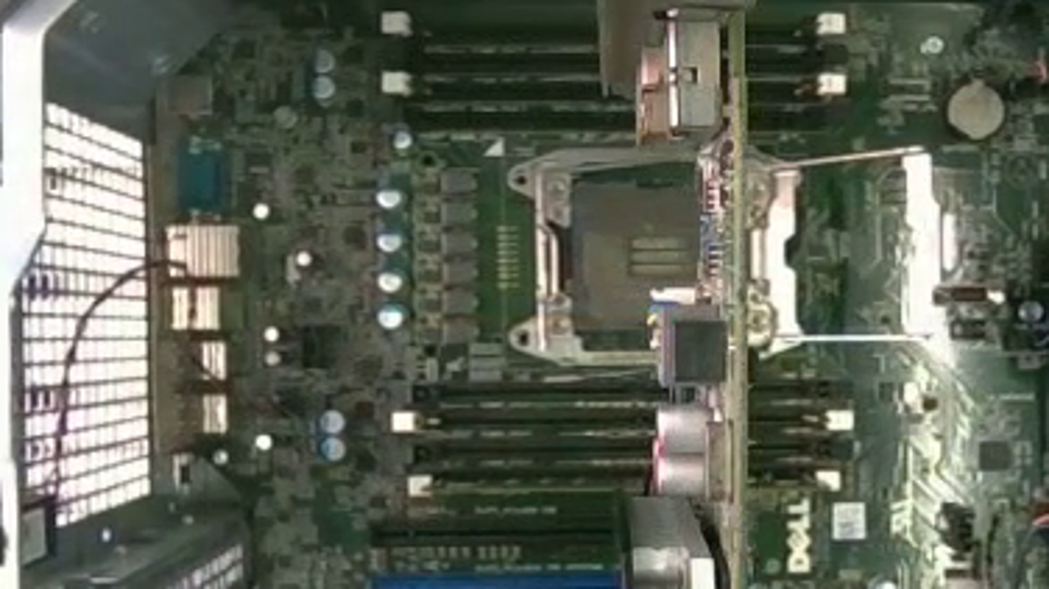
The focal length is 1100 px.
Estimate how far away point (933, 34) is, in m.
0.39
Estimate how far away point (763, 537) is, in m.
0.39
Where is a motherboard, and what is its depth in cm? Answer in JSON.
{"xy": [431, 247], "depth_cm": 38.5}
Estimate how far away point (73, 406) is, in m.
0.30
